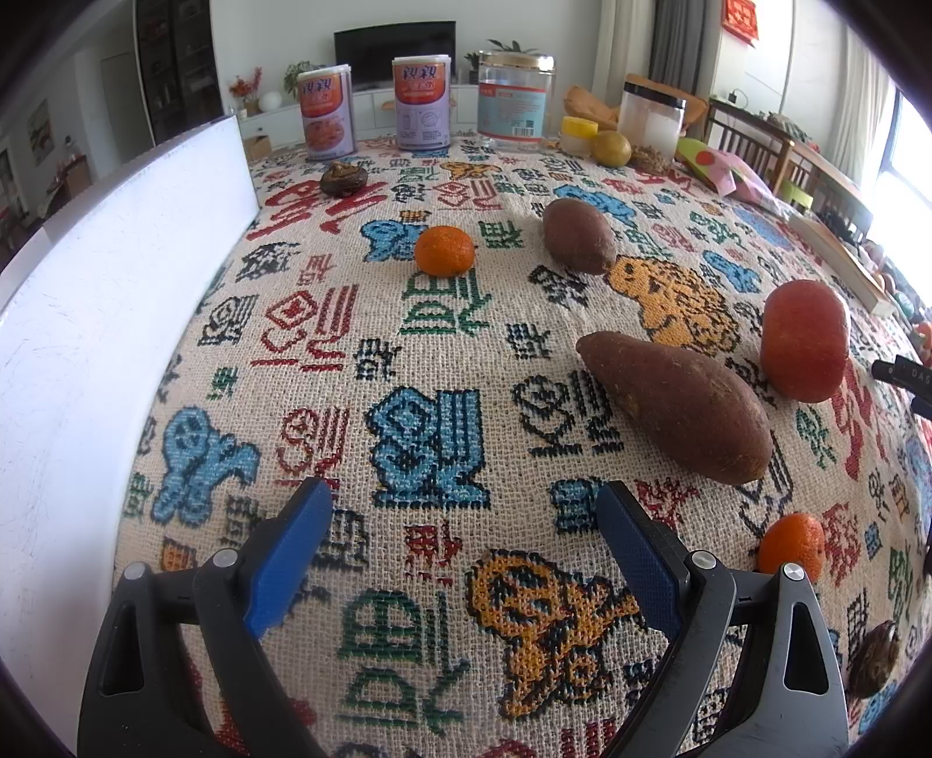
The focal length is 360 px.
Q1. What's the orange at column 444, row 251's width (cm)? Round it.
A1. 3 centimeters

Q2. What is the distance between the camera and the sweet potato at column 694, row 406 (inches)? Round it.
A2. 4 inches

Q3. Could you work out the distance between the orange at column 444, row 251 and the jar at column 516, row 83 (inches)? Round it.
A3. 11 inches

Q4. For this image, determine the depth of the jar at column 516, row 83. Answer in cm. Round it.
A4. 29 centimeters

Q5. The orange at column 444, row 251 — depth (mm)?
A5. 178 millimeters

